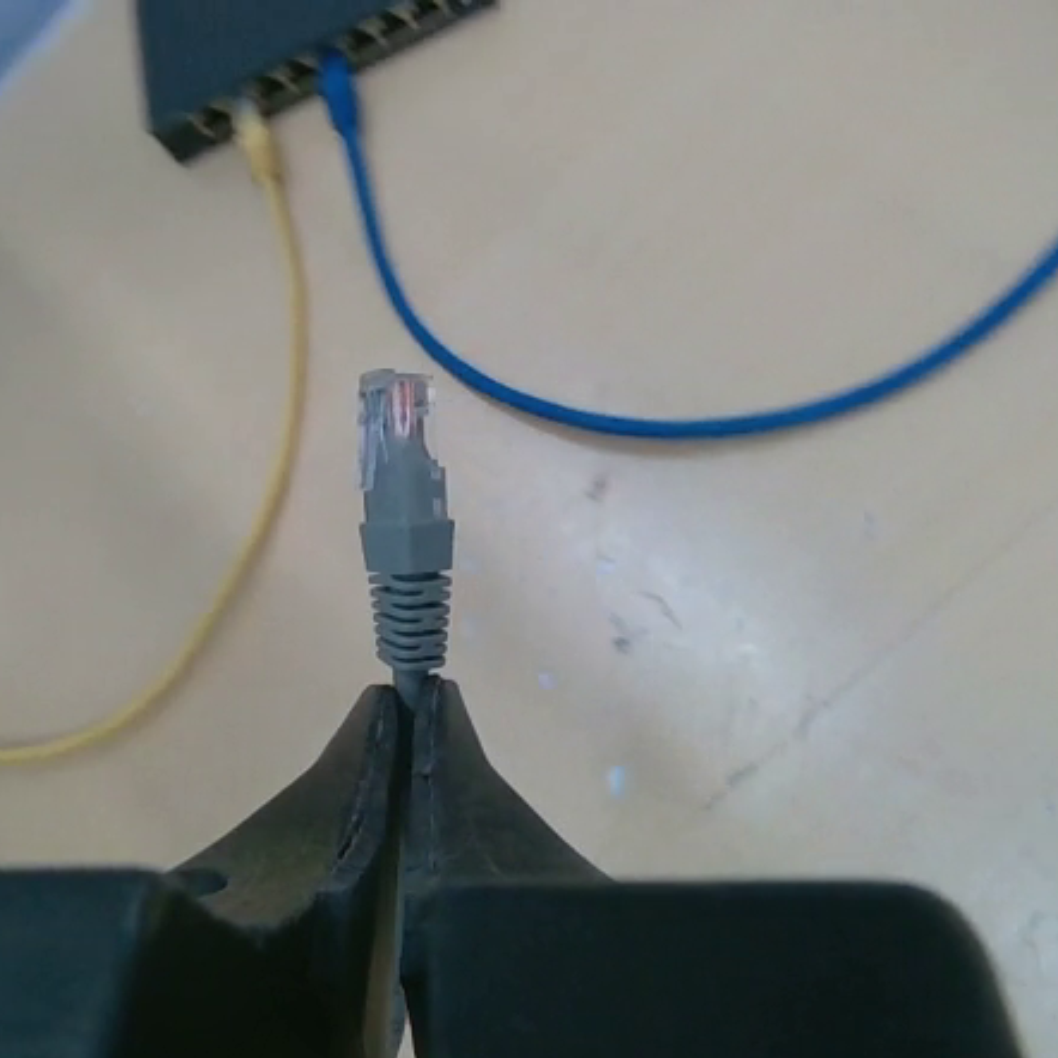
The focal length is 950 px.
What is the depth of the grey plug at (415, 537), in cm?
13.6
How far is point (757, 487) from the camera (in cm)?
29.7
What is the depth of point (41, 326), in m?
0.44
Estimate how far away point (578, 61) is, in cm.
36.5
